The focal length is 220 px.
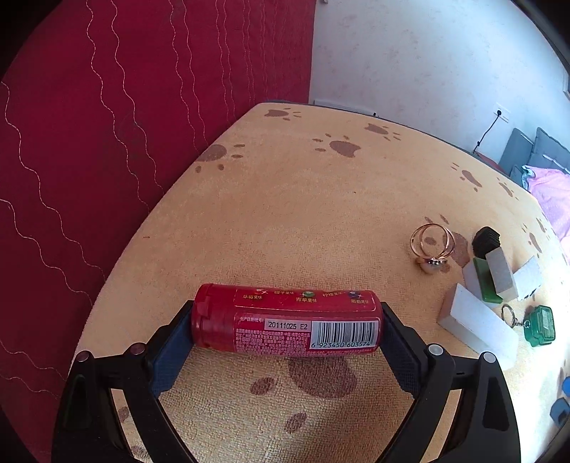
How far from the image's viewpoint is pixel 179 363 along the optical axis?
7.6 cm

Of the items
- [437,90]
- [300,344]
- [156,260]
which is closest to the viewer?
[300,344]

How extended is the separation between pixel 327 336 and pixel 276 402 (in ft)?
0.148

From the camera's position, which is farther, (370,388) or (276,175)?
(276,175)

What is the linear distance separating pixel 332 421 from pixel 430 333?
82 millimetres

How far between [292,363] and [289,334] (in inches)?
1.03

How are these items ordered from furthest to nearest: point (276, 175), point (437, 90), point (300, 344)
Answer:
1. point (437, 90)
2. point (276, 175)
3. point (300, 344)

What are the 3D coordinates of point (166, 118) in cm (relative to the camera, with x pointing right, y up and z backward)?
(-11.5, 12.0, -16.5)

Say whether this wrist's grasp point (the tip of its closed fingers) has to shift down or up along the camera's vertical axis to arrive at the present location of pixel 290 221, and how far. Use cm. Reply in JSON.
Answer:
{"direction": "up", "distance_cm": 5.0}

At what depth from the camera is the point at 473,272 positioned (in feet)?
0.410

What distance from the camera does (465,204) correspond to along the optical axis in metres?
0.197

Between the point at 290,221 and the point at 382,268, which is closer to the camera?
the point at 382,268

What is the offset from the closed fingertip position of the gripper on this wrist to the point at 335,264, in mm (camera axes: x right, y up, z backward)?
(34, 20, -12)

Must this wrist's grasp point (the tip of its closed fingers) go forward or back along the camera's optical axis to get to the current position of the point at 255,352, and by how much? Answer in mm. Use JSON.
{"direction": "back", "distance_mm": 38}

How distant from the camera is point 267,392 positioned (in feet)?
0.301

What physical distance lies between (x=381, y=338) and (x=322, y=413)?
49mm

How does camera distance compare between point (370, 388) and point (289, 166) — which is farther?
point (289, 166)

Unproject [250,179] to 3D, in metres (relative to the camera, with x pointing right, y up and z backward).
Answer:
(-0.032, 0.058, -0.196)

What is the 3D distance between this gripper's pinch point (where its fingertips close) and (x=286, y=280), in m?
0.011

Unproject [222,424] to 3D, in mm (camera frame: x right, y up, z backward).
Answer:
(-31, -92, -78)

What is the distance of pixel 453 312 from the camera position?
0.104m

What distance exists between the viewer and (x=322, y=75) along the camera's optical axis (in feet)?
3.540

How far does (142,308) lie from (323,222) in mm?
143

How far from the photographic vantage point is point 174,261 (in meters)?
0.138

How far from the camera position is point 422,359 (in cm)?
6.0

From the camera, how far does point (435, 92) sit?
0.900 meters
